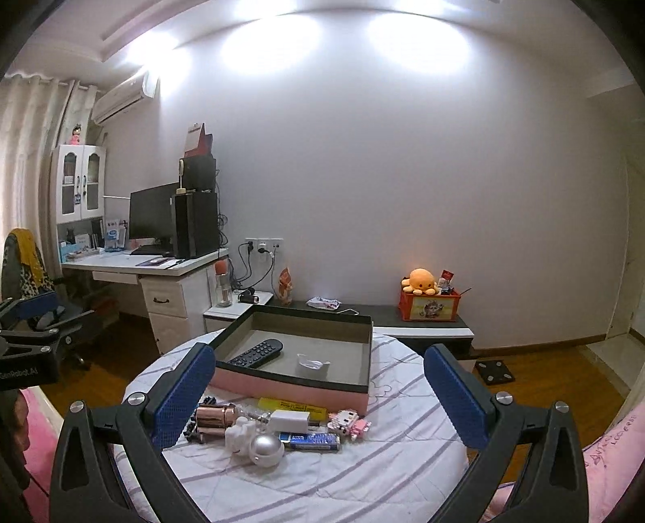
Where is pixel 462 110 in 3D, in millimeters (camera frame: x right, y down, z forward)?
(864, -949, 1157)

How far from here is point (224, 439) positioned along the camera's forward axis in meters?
0.245

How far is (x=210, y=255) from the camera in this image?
1.310 metres

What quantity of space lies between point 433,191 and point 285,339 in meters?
1.210

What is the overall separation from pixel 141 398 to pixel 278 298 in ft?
4.863

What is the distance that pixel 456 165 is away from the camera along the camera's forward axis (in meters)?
1.244

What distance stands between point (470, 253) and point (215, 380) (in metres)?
1.491

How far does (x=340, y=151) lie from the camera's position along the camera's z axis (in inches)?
51.85

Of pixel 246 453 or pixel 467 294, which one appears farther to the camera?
pixel 467 294

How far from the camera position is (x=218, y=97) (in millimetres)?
1313

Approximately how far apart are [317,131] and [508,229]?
1.325 m

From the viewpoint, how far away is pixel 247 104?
1309mm

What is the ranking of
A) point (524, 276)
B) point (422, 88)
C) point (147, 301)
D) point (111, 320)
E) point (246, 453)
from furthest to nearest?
point (111, 320) > point (524, 276) > point (422, 88) > point (147, 301) > point (246, 453)

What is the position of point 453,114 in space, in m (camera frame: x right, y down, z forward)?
(0.796, -0.907, 1.173)

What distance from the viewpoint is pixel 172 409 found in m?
0.062

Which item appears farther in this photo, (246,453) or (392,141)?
(392,141)

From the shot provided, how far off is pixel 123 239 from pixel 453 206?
241.9 centimetres

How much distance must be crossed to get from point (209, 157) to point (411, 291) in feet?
4.438

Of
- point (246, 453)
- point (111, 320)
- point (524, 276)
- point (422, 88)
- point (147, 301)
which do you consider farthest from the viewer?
point (111, 320)

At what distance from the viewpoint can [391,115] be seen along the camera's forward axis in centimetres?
123.2

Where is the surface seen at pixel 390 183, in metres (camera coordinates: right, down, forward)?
(0.380, -0.439, 1.323)

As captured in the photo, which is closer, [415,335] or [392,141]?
[415,335]

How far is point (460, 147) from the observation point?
1.216 metres
